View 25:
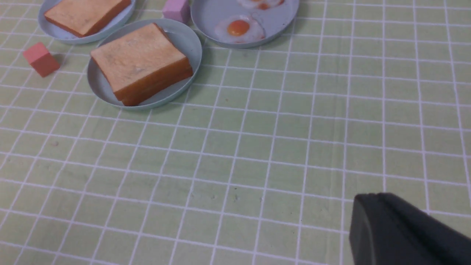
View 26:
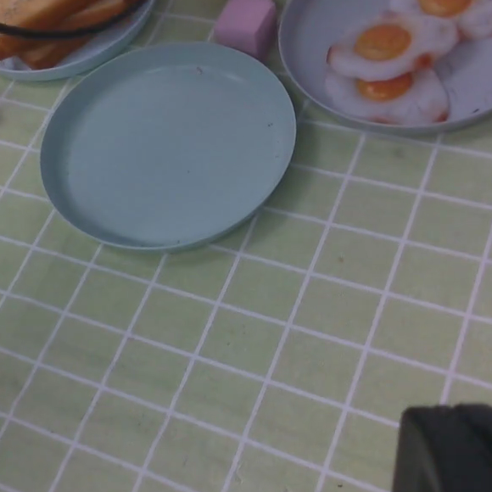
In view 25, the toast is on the left.
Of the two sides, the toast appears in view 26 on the left.
